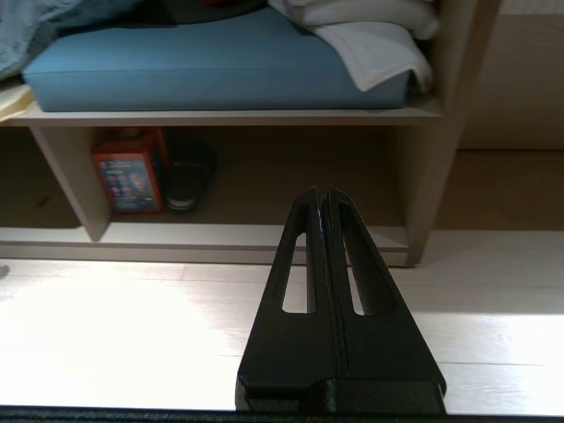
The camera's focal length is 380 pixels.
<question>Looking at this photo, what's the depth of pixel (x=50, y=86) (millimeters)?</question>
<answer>731 millimeters</answer>
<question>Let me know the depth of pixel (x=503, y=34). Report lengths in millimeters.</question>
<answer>1076 millimeters</answer>
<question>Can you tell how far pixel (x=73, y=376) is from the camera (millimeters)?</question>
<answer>816 millimeters</answer>
